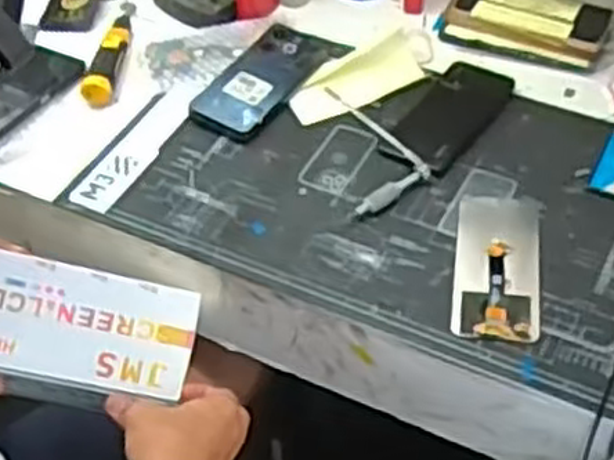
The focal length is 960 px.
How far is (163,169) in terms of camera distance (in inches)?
36.42

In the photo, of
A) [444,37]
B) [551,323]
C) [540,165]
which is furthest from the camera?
[444,37]

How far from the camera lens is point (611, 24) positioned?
100.7cm

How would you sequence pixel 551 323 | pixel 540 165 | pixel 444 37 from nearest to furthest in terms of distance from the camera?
pixel 551 323
pixel 540 165
pixel 444 37

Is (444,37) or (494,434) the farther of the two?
(444,37)

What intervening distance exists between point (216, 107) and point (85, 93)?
13.6cm

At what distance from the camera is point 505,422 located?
0.775 metres

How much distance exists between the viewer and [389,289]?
0.818m

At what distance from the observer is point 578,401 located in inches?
28.89

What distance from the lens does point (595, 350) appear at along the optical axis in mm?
774

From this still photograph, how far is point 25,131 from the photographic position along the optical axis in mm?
966

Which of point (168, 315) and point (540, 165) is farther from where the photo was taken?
point (540, 165)

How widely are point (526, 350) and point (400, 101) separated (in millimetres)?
317

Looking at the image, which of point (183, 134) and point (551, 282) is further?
point (183, 134)

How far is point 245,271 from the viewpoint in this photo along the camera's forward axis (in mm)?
838

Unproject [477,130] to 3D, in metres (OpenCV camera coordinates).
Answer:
(0.166, -0.096, 0.936)

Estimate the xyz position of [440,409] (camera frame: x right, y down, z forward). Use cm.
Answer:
(11.5, 15.5, 81.5)

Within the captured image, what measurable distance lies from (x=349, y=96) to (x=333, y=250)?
20.7cm

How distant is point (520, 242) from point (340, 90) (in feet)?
0.852

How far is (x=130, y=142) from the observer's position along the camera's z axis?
37.52 inches

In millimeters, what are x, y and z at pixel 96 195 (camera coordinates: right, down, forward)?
(-196, -32, 902)

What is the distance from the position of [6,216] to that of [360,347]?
372 mm

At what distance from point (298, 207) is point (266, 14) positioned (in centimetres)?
29.4
